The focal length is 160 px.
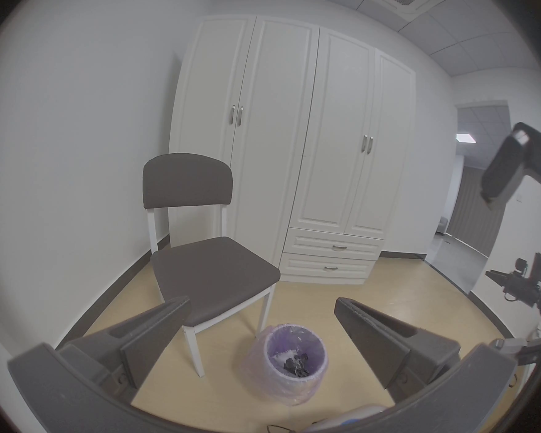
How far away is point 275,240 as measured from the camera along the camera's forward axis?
3.407ft

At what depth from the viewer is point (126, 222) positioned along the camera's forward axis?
0.752 metres

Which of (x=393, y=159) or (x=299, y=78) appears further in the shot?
(x=393, y=159)

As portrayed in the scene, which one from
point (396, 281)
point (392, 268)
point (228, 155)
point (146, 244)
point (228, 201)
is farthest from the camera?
point (392, 268)

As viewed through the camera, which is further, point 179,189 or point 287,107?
point 287,107

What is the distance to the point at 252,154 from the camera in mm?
862

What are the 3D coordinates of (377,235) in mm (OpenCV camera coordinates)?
(806, 136, 1070)

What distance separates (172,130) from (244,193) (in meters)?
0.584

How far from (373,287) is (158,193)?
5.450 ft

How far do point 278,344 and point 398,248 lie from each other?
2114 millimetres

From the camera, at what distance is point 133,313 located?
593mm

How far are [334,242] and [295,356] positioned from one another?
757 mm

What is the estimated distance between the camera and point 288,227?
39.85 inches

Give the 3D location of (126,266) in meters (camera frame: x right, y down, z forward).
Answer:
(-0.916, 0.314, 0.756)

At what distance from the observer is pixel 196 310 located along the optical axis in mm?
336

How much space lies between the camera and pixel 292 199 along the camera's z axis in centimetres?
95.7

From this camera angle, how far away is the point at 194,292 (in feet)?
1.284

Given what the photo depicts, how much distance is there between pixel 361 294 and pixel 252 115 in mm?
1478

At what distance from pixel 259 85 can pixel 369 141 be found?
29.02 inches

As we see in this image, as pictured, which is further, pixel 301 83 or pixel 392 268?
pixel 392 268

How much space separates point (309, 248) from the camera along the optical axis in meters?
1.065

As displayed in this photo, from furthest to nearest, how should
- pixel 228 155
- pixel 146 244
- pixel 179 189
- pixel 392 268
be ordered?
pixel 392 268 → pixel 146 244 → pixel 228 155 → pixel 179 189

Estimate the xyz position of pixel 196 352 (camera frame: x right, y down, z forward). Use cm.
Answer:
(-22.6, 42.4, 36.8)
